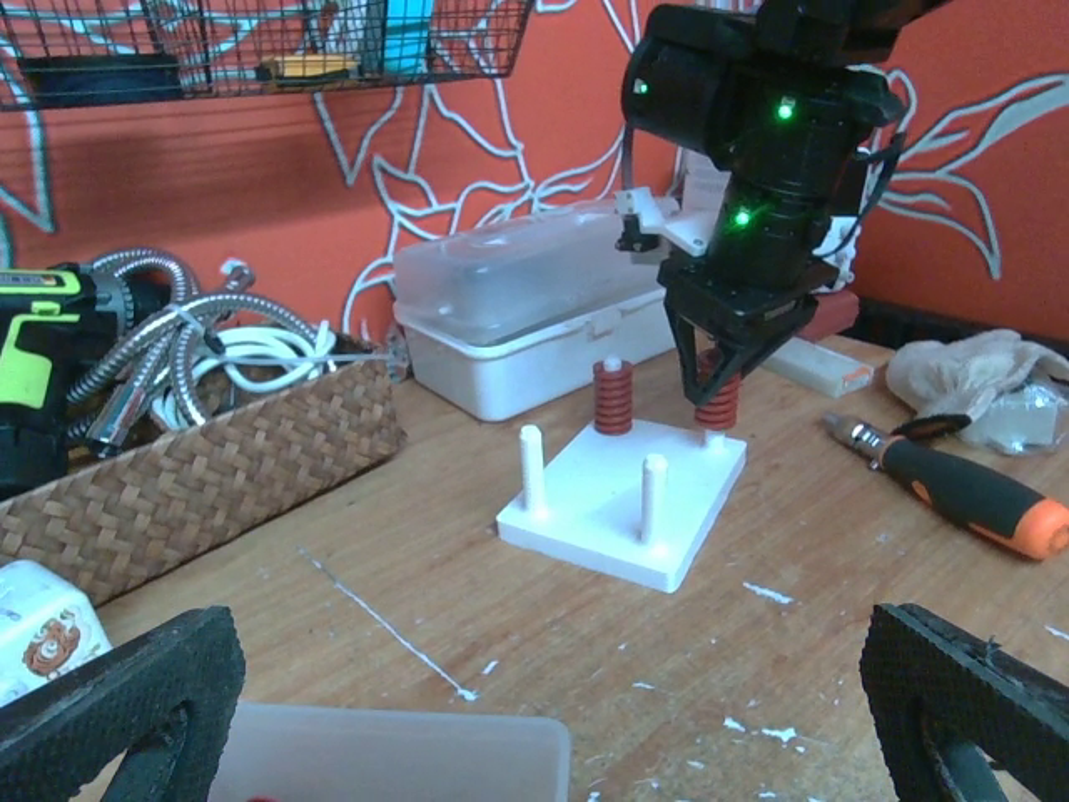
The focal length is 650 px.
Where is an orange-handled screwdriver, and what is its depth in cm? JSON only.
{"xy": [971, 493], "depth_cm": 38.8}
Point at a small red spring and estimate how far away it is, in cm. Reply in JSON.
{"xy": [613, 371], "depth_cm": 48.1}
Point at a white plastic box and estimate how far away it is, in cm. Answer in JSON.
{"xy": [510, 308], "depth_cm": 52.2}
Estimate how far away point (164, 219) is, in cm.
52.1
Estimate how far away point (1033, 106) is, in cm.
57.6
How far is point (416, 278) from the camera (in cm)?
56.4
